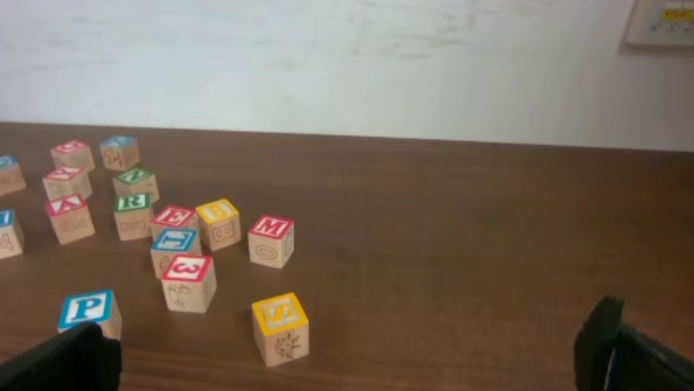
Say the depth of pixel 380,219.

It's roughly 45.1 centimeters from the lens.

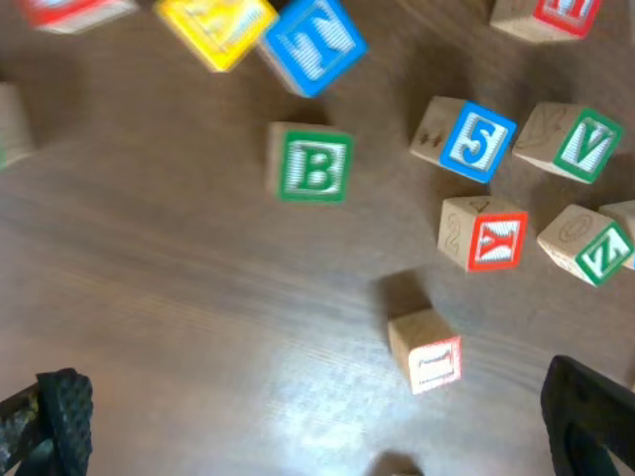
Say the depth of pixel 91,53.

It's roughly 17.3 centimeters from the lens.

